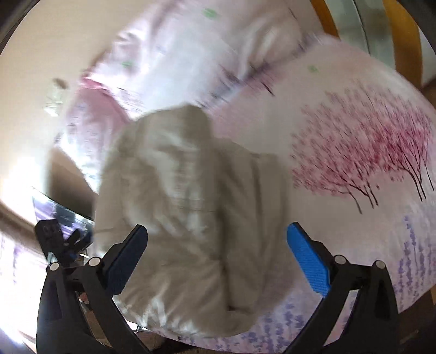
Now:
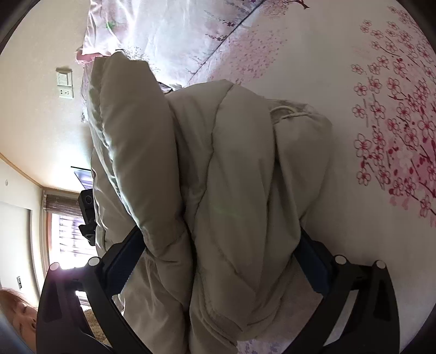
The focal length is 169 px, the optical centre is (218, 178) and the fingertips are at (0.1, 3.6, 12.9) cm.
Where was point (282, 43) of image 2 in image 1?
[252, 118]
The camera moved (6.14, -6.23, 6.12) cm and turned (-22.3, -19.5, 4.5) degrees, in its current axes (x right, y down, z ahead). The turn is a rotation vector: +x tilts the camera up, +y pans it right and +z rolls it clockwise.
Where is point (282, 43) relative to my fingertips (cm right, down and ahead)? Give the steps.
Same point in image 1: (252, 118)
Lens distortion: too large to triangulate
Estimated depth ≈ 12.5 cm
Right of the camera ≈ 6.8 cm
Down from the camera ≈ -14.3 cm
Offset = (right, down, depth) - fingertips = (6.8, -14.3, 12.5) - (0.1, 3.6, 12.9) = (6.7, -17.9, -0.4) cm
Between the fingers? no
